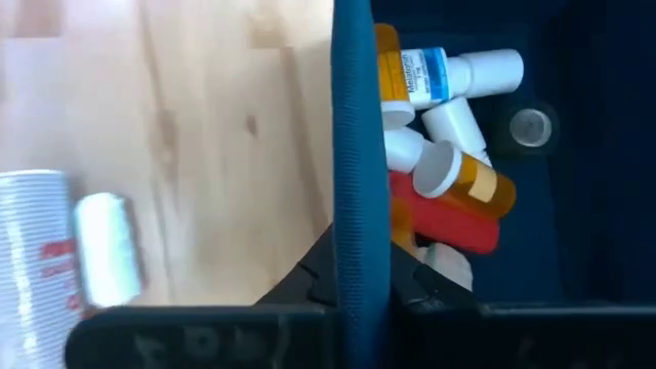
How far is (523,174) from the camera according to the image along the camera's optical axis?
0.30 metres

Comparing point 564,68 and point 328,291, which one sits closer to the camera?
point 328,291

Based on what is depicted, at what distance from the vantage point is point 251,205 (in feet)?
0.94

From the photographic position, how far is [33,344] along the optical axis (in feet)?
0.67

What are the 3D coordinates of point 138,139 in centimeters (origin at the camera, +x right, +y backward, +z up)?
(-15.2, -26.9, 3.6)

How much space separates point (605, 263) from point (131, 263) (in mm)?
362

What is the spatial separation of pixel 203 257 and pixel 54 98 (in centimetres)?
16.9

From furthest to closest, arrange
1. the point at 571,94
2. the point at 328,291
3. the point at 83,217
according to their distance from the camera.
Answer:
the point at 571,94 > the point at 83,217 > the point at 328,291

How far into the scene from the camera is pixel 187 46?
28.5 centimetres

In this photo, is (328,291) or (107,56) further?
(107,56)

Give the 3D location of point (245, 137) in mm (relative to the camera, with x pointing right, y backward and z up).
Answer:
(-70, -292, 41)

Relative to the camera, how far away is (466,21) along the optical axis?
0.30m

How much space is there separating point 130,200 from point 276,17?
0.671 feet

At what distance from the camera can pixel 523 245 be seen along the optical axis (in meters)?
0.30

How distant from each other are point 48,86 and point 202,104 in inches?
4.46

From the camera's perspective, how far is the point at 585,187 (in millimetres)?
272

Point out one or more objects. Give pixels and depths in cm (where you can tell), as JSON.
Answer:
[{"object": "orange vial", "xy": [482, 185]}, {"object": "red tube", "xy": [441, 219], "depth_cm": 25.0}]

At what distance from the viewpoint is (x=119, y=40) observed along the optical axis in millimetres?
272
